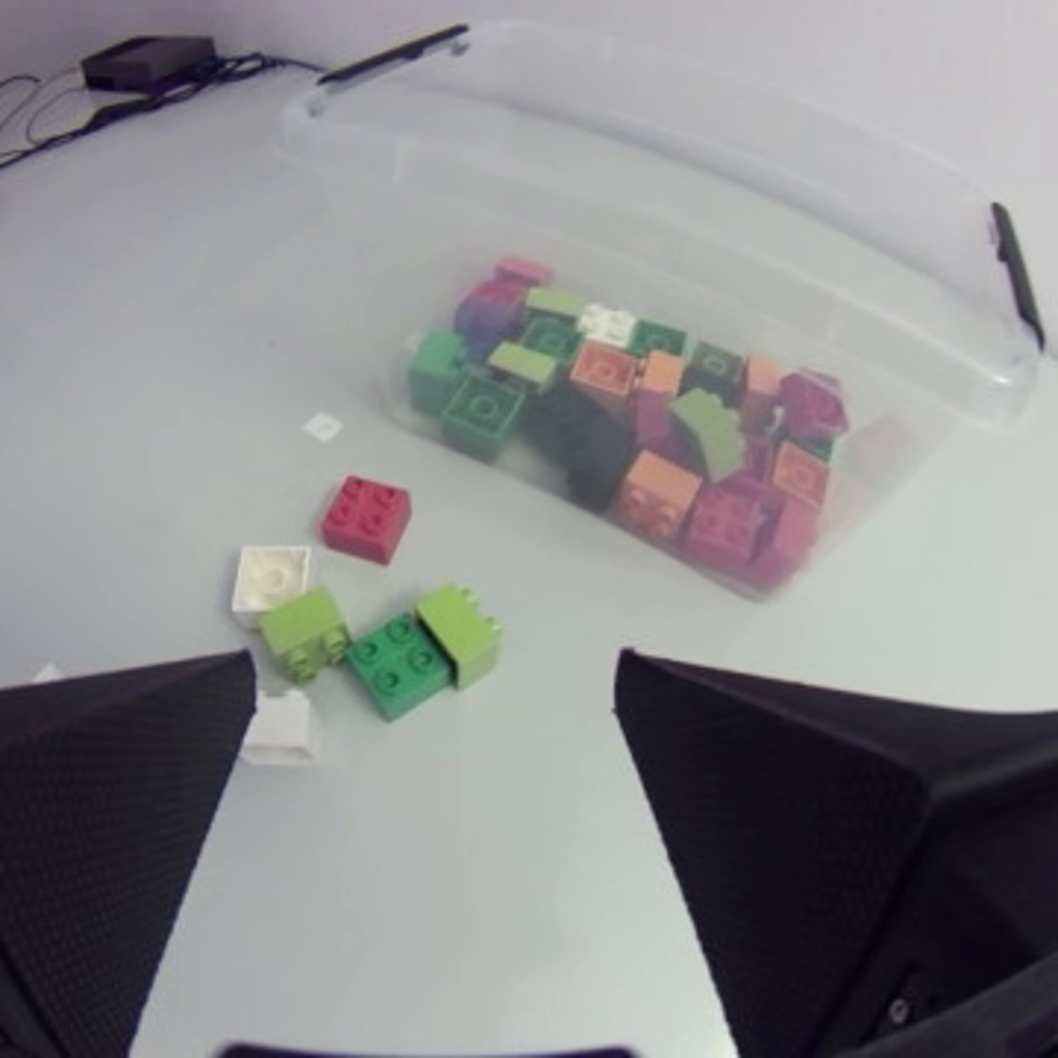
How wide does the green brick at <401, 665> measure, in cm? Leave out the unit. 3.1
Estimate how far the small white brick at <277, 568> lies from the green brick at <401, 665> in the physical scene. (Unit: cm) Leave out the unit. 7.1
